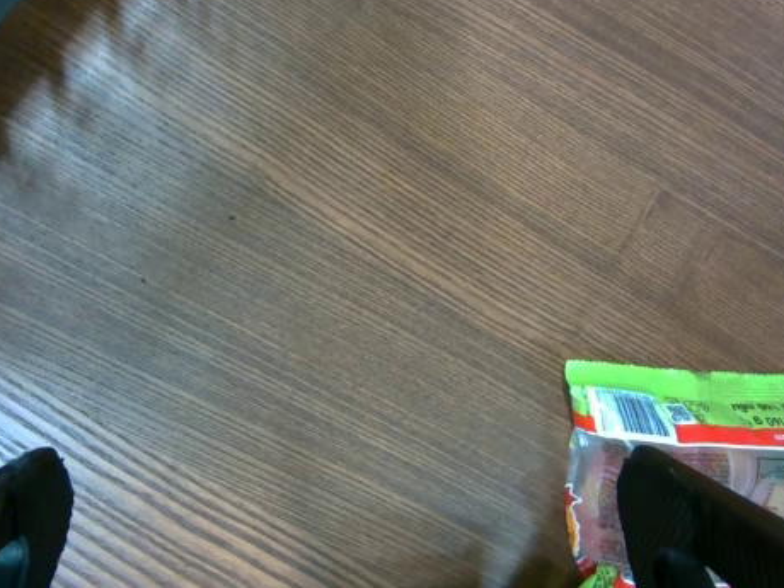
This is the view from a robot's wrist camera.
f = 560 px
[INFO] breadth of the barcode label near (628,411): 0.8 inches.
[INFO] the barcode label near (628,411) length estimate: 1.4 inches.
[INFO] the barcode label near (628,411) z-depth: 10.0 inches.
